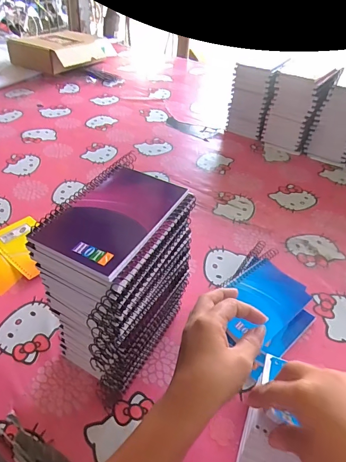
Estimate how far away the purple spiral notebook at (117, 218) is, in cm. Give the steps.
Edge pixels: (131, 153), (44, 251)
Actual size ≈ 11.7 cm
Apparent size = √((131 - 44)² + (251 - 153)²) = 131 px
Focal length ≈ 350 px
Distance = focal length · actual size / apparent size = 350 · 11.7 / 131 = 31.3 cm
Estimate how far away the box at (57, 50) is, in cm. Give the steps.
Edge pixels: (10, 61), (103, 47)
Actual size ≈ 31.9 cm
Apparent size = √((103 - 10)² + (61 - 47)²) = 94 px
Distance = focal length · actual size / apparent size = 350 · 31.9 / 94 = 118.8 cm
